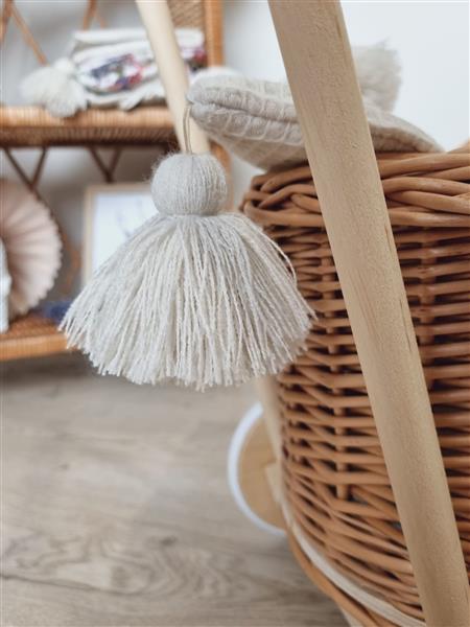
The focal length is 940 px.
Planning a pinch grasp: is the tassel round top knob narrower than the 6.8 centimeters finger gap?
Yes
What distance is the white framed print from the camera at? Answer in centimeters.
111.1
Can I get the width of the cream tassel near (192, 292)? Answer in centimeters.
9.2
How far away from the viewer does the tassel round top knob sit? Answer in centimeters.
41.2
